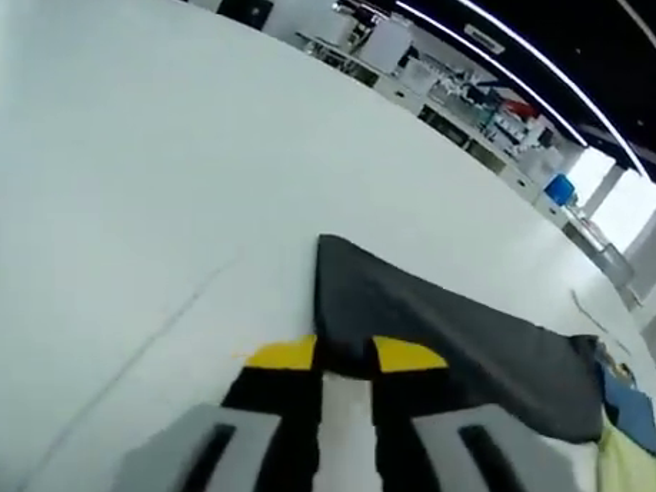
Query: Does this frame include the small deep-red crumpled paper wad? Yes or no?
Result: no
Query: Distance of pixel x=580, y=173 from the lens? Tell me briefly.
Result: Roughly 4820 mm from the viewpoint.
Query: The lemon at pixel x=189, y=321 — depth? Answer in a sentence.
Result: I don't see any lemon in this image.
Query: Estimate the distance between the camera and pixel x=586, y=322. Tell me briefly.
Result: Roughly 342 mm from the viewpoint.
